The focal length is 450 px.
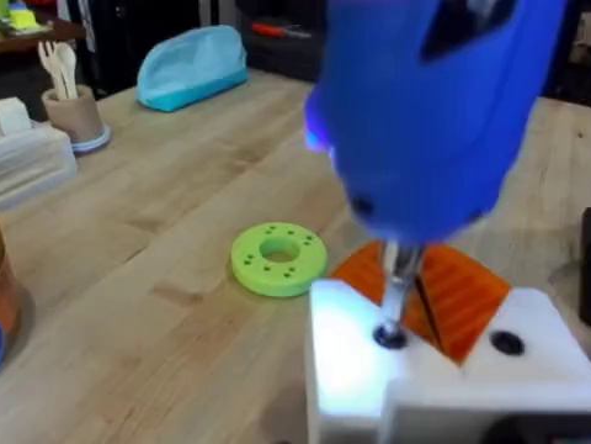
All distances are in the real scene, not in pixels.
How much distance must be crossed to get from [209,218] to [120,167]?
15.8 cm

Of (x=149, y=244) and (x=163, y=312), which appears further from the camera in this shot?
(x=149, y=244)

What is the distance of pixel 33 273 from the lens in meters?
0.395

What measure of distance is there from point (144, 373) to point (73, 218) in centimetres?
21.7

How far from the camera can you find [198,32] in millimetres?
713

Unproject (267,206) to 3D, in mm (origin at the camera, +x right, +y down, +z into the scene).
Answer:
(-31, -17, 504)

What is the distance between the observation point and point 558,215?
0.527 m

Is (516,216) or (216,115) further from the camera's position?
(216,115)

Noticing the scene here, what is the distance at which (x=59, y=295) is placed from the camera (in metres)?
0.376

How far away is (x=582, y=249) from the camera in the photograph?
0.465 metres

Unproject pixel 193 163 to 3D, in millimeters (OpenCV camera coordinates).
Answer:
(-130, -75, 570)

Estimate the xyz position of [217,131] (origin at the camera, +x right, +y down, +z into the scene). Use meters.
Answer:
(-0.114, -0.131, 0.650)

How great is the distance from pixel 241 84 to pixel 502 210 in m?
0.499

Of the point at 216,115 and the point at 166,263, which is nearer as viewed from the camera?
the point at 166,263

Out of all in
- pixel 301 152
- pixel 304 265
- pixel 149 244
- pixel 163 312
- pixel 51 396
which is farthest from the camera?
pixel 301 152

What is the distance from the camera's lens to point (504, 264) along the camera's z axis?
44.9 cm

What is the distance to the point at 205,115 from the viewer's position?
692 mm

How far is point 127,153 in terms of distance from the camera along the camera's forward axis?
0.580 meters

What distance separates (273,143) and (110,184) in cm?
22.6

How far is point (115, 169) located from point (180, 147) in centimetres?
9.3

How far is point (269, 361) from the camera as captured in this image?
33.7 cm

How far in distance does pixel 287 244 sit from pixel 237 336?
10.9cm

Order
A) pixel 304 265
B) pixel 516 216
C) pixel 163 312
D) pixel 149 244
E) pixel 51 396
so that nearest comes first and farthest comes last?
1. pixel 51 396
2. pixel 163 312
3. pixel 304 265
4. pixel 149 244
5. pixel 516 216
